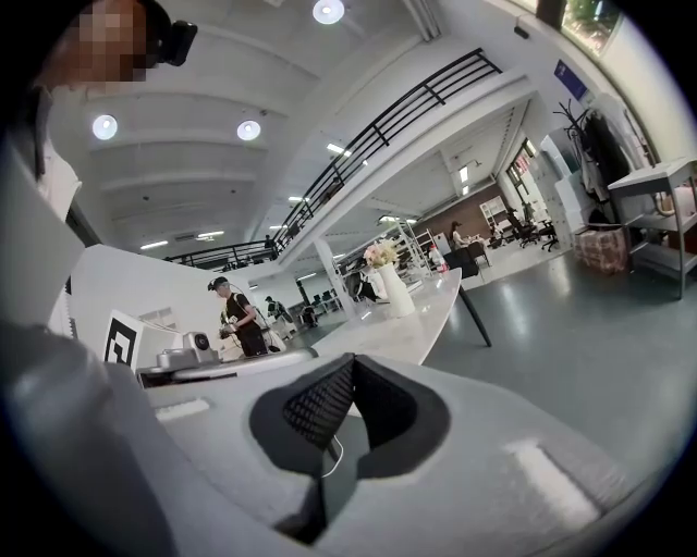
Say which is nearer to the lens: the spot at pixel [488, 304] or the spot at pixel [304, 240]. The spot at pixel [488, 304].
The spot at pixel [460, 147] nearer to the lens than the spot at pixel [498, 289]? No.
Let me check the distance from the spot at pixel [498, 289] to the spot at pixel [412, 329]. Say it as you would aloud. Two hundred fifty-eight centimetres.
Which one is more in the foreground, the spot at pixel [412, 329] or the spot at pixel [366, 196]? The spot at pixel [412, 329].
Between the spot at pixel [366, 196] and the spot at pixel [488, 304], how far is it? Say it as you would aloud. Two hundred eighty-nine centimetres.
